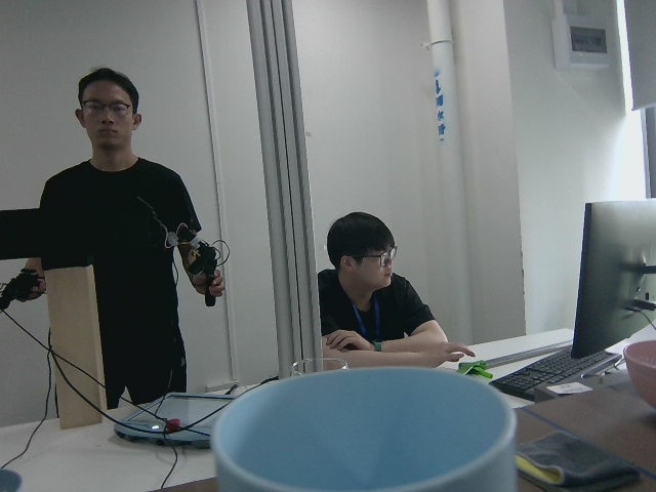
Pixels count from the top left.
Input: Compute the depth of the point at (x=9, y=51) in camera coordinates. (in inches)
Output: Maybe 86.4in.
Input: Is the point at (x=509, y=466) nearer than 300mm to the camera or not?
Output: yep
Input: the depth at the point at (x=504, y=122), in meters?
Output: It's roughly 2.320m from the lens.
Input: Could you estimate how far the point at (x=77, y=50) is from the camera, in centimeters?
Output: It's about 228.8cm away.
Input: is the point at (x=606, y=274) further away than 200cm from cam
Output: nope
